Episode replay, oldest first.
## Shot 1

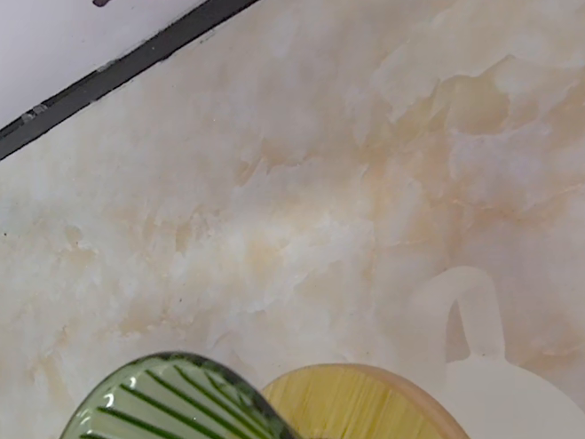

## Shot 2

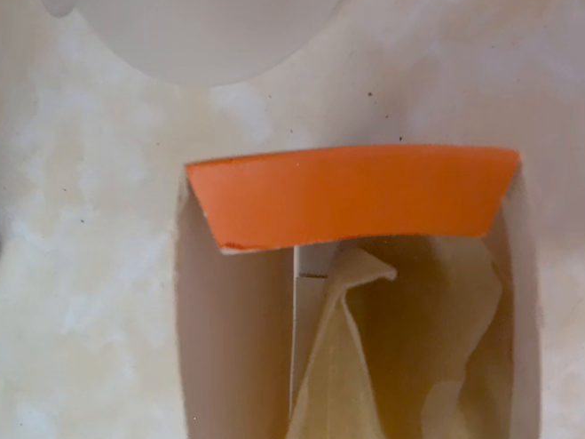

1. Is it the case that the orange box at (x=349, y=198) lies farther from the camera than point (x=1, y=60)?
Nope.
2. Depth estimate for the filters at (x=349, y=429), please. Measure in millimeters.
110 mm.
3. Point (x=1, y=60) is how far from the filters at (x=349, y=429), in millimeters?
202 mm.
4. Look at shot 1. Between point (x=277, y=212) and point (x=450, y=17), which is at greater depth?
Point (x=277, y=212).
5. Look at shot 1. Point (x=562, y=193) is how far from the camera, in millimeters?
222 mm.
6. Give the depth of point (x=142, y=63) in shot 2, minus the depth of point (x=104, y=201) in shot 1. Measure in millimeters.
-222 mm.
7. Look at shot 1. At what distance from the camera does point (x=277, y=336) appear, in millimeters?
314 mm.
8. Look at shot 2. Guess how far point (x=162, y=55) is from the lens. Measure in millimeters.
224 mm.
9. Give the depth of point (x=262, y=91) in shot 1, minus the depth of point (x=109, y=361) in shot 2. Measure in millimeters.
124 mm.
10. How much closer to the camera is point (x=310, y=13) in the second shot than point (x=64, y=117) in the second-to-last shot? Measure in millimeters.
329 mm.
